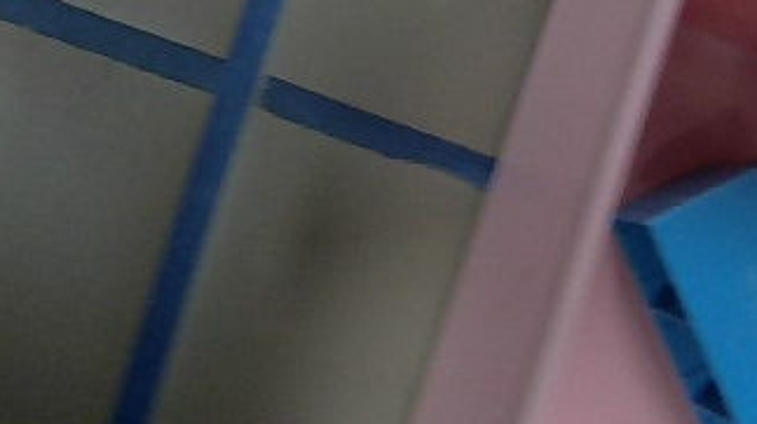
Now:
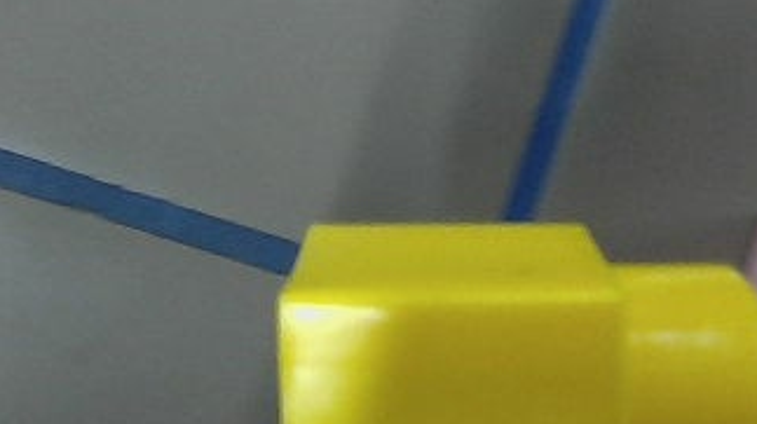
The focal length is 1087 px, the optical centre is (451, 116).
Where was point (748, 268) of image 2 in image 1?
[538, 48]
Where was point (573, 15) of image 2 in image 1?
out of view
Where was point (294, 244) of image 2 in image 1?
out of view
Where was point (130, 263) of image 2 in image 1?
out of view
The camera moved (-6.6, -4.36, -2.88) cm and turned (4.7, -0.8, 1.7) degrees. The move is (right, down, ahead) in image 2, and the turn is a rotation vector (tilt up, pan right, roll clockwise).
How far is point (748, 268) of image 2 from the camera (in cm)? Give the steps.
In image 1: (538, 48)
Lens distortion: small
With the camera's turn undone = (538, 48) rotated by (-4.7, 0.8, -1.7) degrees = (552, 134)
Parallax in x = 552 - 748 = -196 px
Pixels from centre = 552 - 451 = 101 px
Depth = (focal length * move right - pixels from centre * move ahead) / parallax = (1087 * (-6.6) - 101 * (-2.88)) / (-196) = (-7174.2 - (-290.88)) / (-196) = -6883.32 / (-196) = 35.1 cm
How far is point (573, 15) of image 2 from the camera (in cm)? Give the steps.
In image 1: out of view, so can't triangulate
Estimated depth ~ 34.2 cm
